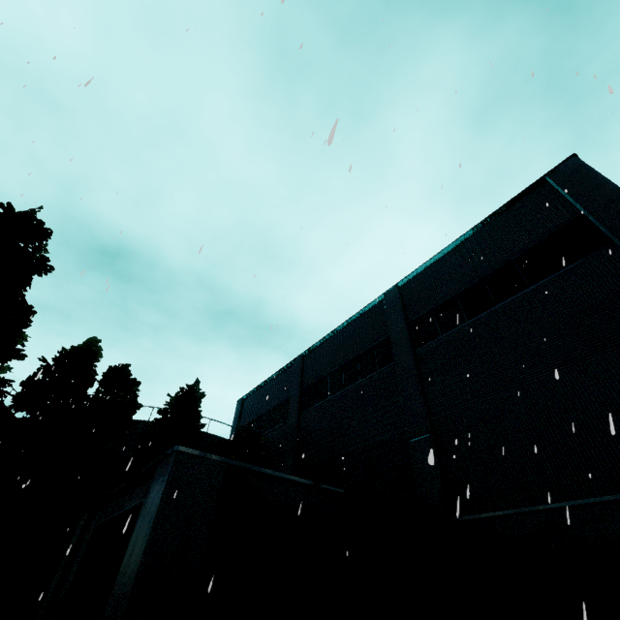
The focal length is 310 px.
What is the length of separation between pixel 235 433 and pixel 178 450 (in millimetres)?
19274

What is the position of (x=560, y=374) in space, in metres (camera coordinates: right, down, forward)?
(6.83, 1.76, 8.46)

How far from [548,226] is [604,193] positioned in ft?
5.19

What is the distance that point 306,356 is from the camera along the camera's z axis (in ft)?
66.3

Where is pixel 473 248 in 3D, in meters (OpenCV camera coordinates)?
(6.84, -2.58, 12.98)

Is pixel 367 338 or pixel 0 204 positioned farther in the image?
pixel 367 338

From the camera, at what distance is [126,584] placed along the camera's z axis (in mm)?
4402

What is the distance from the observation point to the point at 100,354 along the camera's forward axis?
56.2 feet

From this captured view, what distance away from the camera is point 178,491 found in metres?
5.07

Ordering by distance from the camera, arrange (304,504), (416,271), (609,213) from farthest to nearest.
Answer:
(416,271) > (609,213) > (304,504)

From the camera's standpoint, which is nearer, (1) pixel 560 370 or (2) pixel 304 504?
(2) pixel 304 504

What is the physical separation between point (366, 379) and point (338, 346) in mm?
3511

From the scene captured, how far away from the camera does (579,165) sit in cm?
1058

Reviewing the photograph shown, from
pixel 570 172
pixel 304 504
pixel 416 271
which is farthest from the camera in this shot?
pixel 416 271

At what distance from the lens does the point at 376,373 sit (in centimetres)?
1425

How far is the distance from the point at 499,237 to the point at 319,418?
1167 cm

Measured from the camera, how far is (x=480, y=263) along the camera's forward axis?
40.5 ft

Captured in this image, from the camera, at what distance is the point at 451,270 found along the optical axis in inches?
527

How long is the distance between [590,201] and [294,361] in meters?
16.2

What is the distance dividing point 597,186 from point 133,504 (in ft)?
51.3

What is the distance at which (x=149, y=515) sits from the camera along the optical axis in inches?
195

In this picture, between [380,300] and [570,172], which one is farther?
[380,300]

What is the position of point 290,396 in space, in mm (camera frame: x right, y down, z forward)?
(-1250, 5458, 19516)
